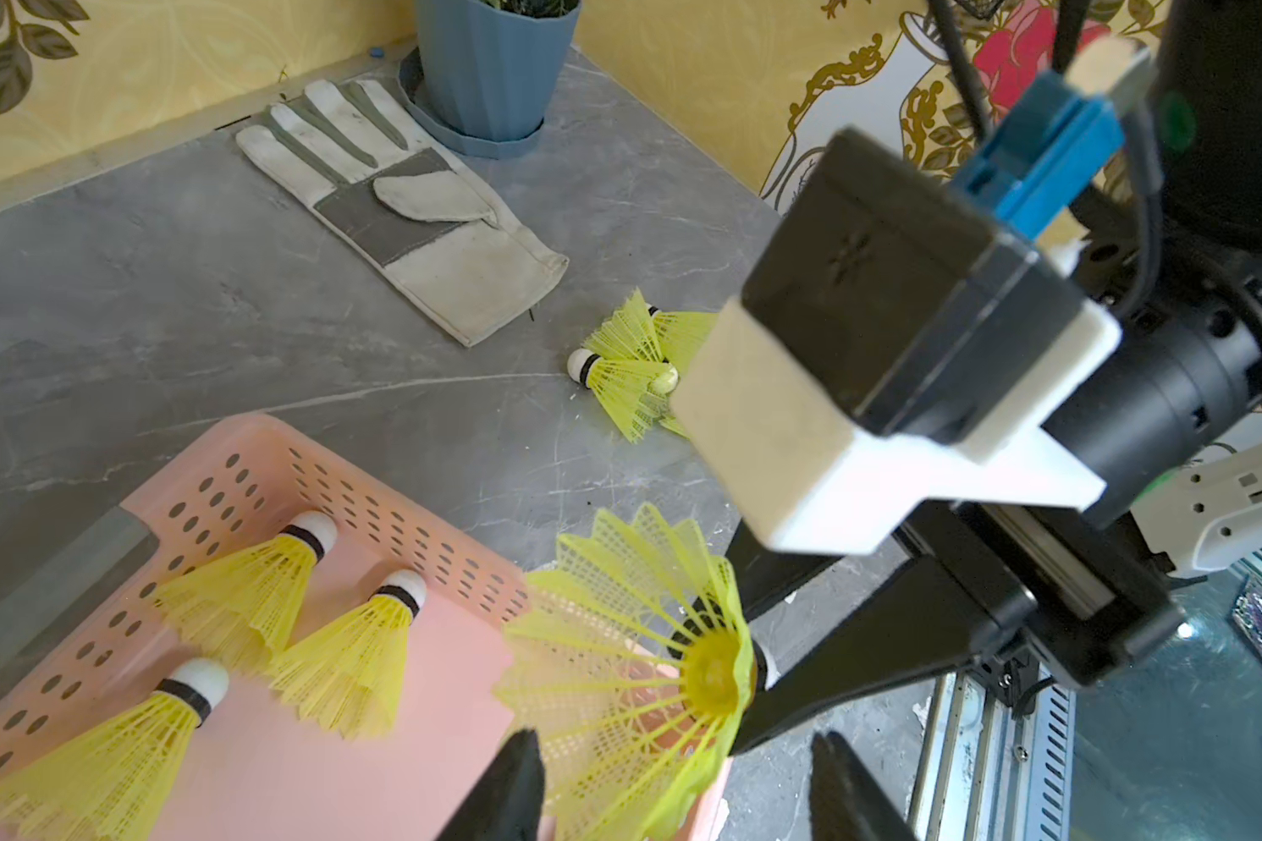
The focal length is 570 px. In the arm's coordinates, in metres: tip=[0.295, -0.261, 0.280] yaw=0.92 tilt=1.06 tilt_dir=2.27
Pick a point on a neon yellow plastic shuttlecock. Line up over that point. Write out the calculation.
Neon yellow plastic shuttlecock: pixel (84, 801)
Spot straight below the gripper: (485, 798)
Offset right in the image ≈ -0.156 m
Offset up in the image ≈ -0.002 m
Image right, in the arm's axes = (cos(yaw), sin(yaw)) = (cos(0.92), sin(0.92)) = (0.606, 0.796)
Image up, in the arm's axes = (-sin(yaw), cos(yaw)) = (-0.796, 0.606)
Move = offset right × image right + offset up × image up = -0.156 × (0.606, 0.796) + (-0.002) × (-0.796, 0.606) = (-0.093, -0.125) m
New position = tip + move = (0.295, -0.261) + (-0.093, -0.125) = (0.202, -0.386) m
Length of the move = √((-0.093)² + (-0.125)²) = 0.156 m
Lined up to begin with (within 0.02 m)? 0.156 ≥ 0.02, so no
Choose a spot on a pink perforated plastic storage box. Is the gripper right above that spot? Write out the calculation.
Pink perforated plastic storage box: pixel (299, 826)
Spot straight below the gripper: (485, 798)
Offset right in the image ≈ -0.087 m
Offset up in the image ≈ -0.011 m
Image right, in the arm's axes = (cos(yaw), sin(yaw)) = (cos(0.92), sin(0.92)) = (0.606, 0.796)
Image up, in the arm's axes = (-sin(yaw), cos(yaw)) = (-0.796, 0.606)
Move = offset right × image right + offset up × image up = -0.087 × (0.606, 0.796) + (-0.011) × (-0.796, 0.606) = (-0.044, -0.076) m
New position = tip + move = (0.295, -0.261) + (-0.044, -0.076) = (0.251, -0.337) m
Length of the move = √((-0.044)² + (-0.076)²) = 0.088 m
Lined up (within 0.02 m)? 0.088 ≥ 0.02, so no
